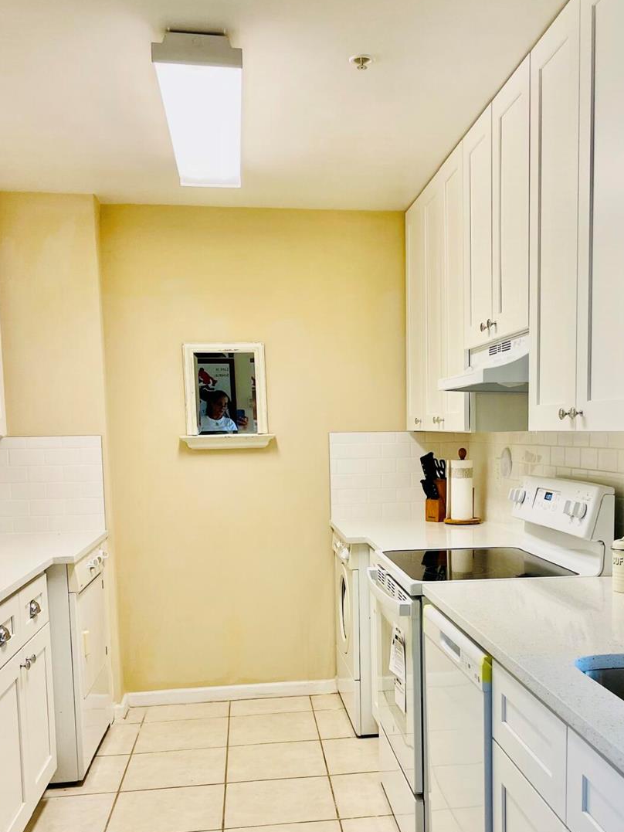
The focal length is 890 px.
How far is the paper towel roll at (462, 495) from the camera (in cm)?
432.0
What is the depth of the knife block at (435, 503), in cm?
448.4
